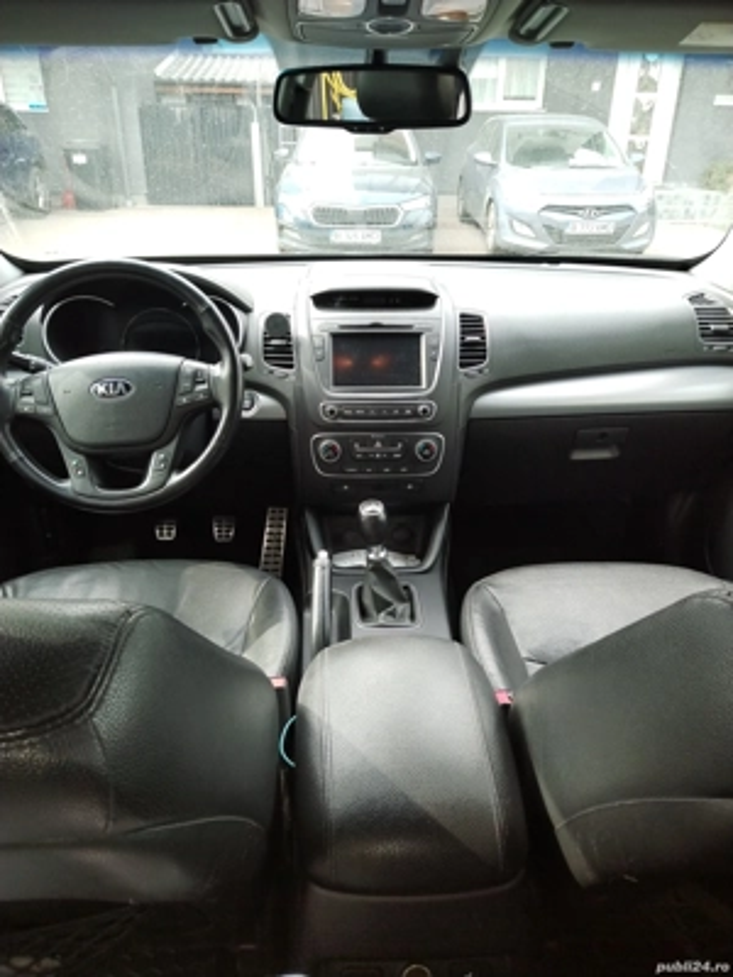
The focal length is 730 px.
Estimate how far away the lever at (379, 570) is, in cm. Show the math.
Endpoints: (382, 502), (385, 624)
Actual size ≈ 18.4 cm
Apparent size = √((385 − 382)² + (624 − 502)²) = 122 px
Distance = focal length × actual size ÷ apparent size = 730 × 18.4 ÷ 122 = 110.1 cm
